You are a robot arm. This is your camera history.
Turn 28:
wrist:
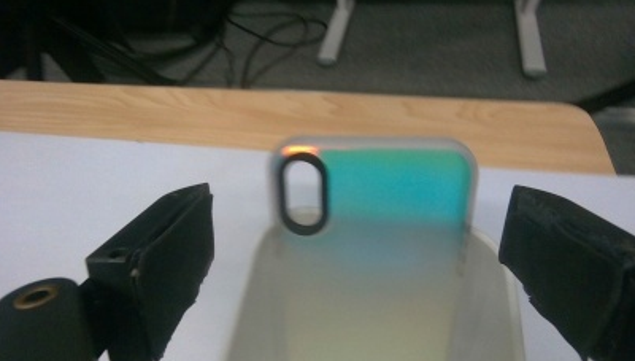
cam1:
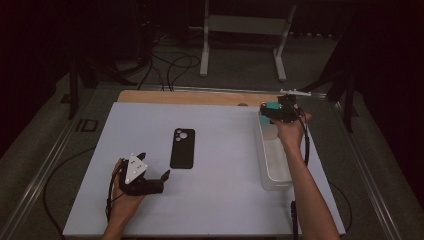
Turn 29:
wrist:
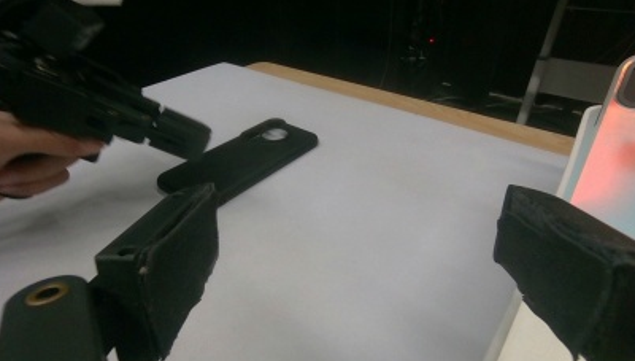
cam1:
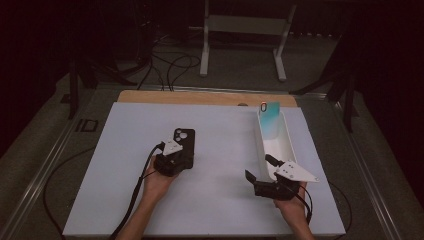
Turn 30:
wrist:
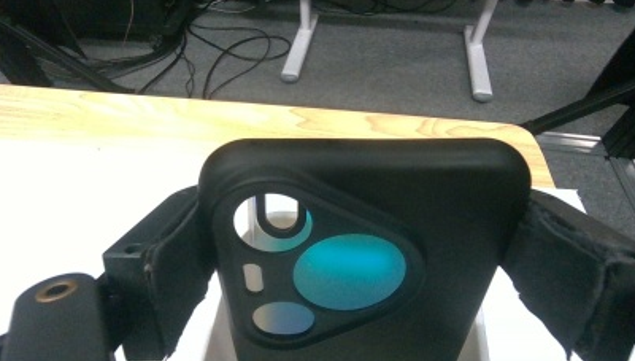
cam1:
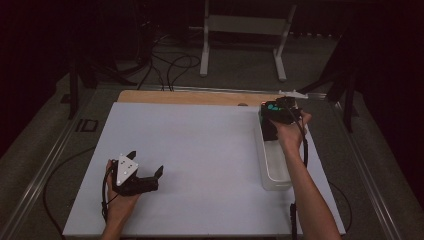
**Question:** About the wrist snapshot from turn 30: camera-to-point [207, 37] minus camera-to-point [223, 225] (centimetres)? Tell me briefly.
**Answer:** Around 150.7 cm deeper.

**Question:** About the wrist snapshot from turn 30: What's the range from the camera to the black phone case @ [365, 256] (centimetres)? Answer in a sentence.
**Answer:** It's about 8.5 cm away.

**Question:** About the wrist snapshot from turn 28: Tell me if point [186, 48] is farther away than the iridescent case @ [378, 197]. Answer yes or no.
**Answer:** Yes.

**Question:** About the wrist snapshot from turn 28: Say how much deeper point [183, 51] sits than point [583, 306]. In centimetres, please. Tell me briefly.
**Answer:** Roughly 143.6 cm farther from the camera.

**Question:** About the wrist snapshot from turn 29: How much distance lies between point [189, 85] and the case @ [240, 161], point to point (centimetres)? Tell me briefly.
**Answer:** Looks like 28.3 cm.

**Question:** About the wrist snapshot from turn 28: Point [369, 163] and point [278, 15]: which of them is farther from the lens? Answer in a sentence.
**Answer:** It would be point [278, 15].

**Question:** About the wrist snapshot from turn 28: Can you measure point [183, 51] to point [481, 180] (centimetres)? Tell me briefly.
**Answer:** Straight line: 153.5 cm.

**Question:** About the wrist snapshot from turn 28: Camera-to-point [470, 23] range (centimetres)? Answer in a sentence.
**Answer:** It's 143.0 cm away.

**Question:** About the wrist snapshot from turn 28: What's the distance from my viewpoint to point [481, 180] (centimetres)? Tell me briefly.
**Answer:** Around 25.7 cm.

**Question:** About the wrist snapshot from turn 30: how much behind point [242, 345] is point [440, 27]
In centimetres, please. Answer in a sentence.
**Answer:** That's about 153.2 cm.

